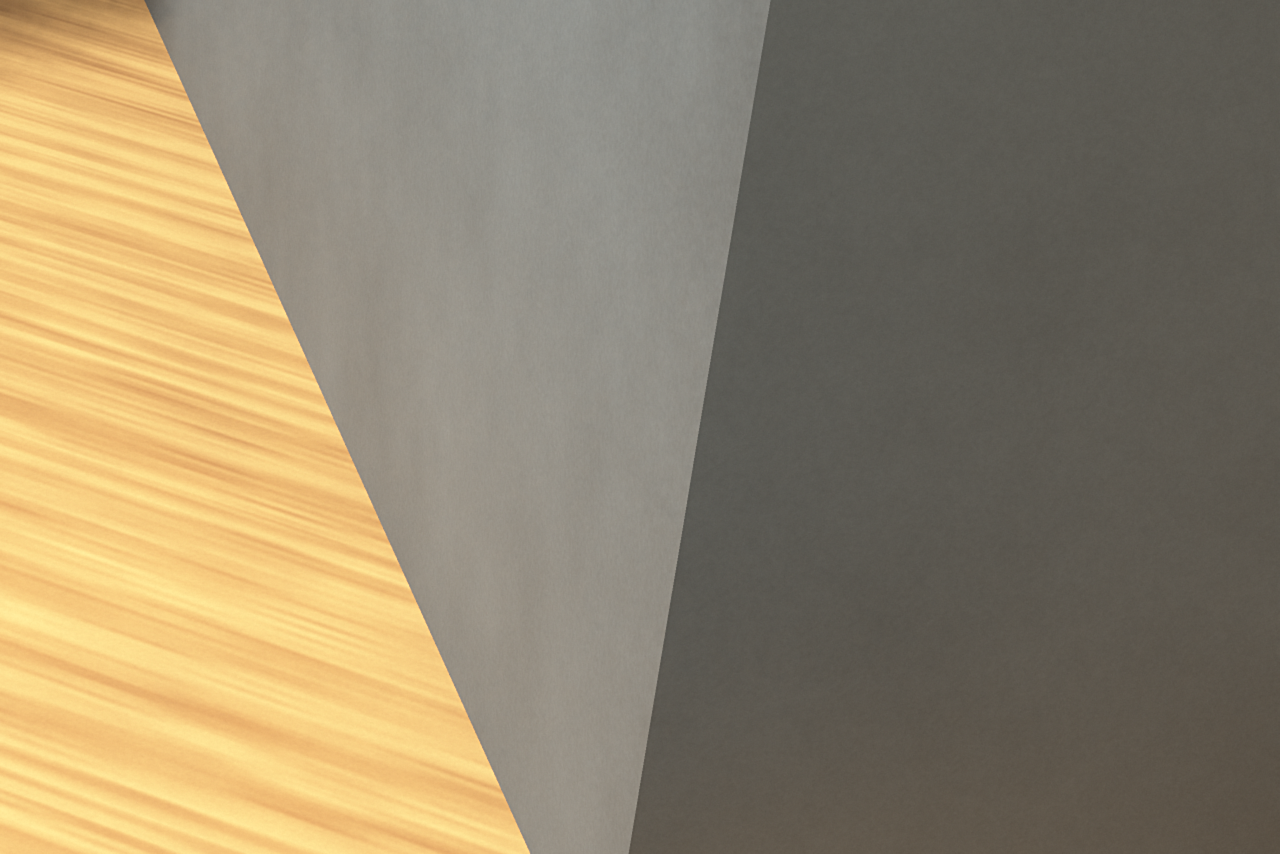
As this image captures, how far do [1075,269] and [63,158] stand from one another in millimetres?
305

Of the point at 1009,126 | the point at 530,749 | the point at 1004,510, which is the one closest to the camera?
the point at 1009,126

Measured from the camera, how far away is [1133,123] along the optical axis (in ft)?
1.178

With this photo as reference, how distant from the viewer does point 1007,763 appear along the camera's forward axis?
0.404 metres

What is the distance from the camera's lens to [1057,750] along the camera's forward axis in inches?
15.98

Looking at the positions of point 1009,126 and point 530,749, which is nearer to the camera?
point 1009,126

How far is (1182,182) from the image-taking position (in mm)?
366

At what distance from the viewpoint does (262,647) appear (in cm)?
47.0

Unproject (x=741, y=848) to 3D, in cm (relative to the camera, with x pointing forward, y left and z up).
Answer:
(39.7, -1.3, -5.5)

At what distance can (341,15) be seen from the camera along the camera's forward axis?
0.522 metres

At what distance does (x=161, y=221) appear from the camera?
0.598 meters

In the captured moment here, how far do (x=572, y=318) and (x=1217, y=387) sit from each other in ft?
0.282

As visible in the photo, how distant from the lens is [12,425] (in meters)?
0.520

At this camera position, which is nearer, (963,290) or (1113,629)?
(963,290)

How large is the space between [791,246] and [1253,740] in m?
0.112

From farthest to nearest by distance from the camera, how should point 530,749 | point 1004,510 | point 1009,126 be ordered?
1. point 530,749
2. point 1004,510
3. point 1009,126

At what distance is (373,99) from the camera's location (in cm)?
50.3

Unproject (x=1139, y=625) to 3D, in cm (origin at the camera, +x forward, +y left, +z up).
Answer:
(39.9, -6.6, -2.6)

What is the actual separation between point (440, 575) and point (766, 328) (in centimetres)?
12.9

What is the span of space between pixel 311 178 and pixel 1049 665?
0.203 meters

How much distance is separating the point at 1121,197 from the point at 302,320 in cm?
22.8

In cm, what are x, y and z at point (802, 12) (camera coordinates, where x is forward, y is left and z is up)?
(33.8, -1.8, 4.6)

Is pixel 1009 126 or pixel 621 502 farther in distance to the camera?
pixel 621 502
